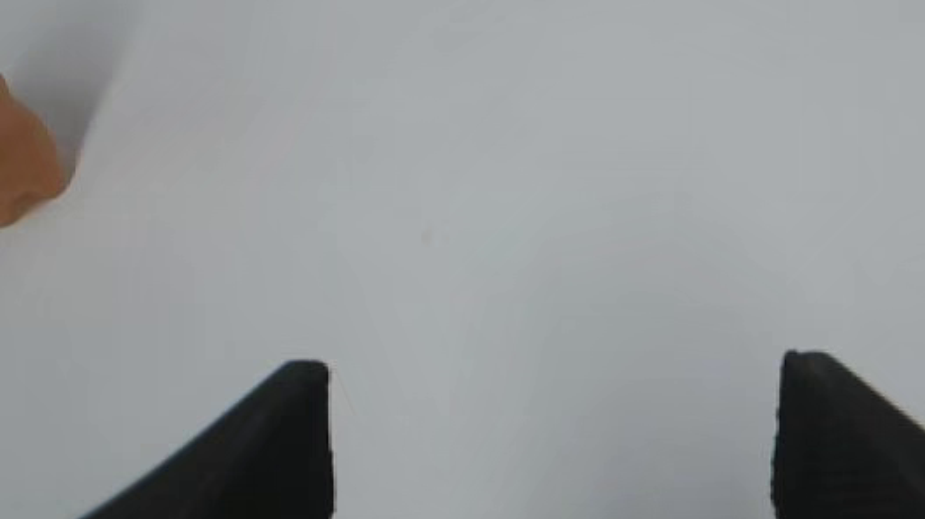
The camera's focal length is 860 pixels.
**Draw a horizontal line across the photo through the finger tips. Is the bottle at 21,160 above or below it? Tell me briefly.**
In the photo, the bottle at 21,160 is above the finger tips.

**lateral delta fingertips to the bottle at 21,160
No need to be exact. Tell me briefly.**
For the bottle at 21,160: 10 inches left.

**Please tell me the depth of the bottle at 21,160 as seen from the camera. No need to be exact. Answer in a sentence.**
I'd say 16 inches.

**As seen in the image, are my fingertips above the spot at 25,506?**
Yes.

